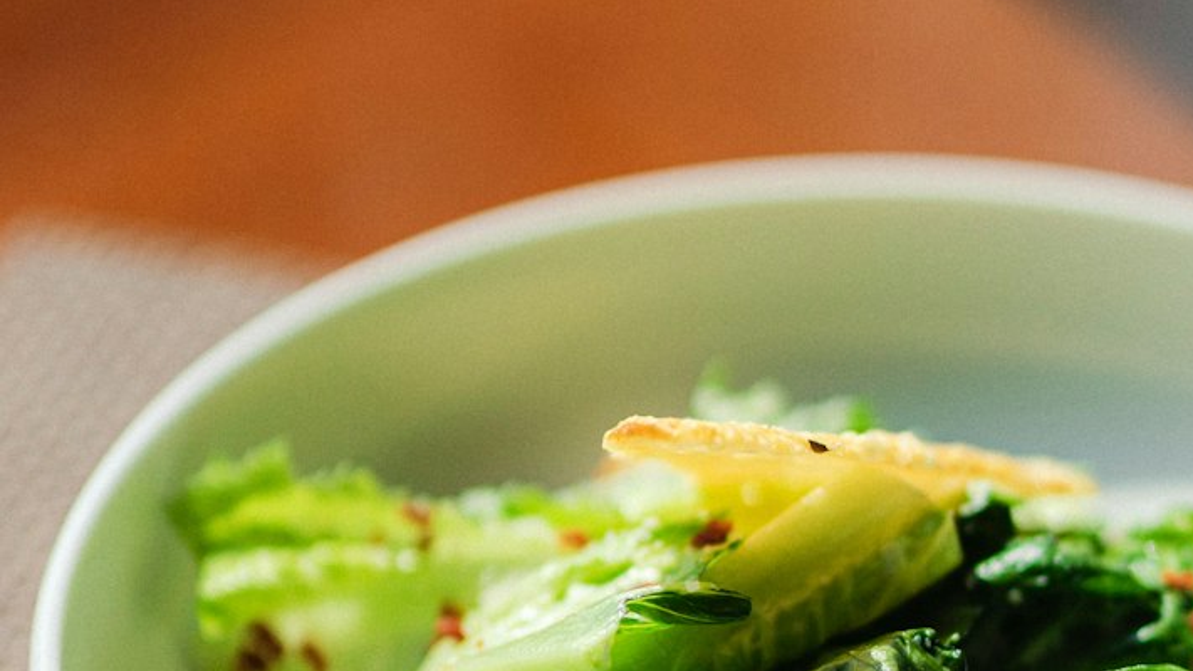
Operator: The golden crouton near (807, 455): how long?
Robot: 2.4in
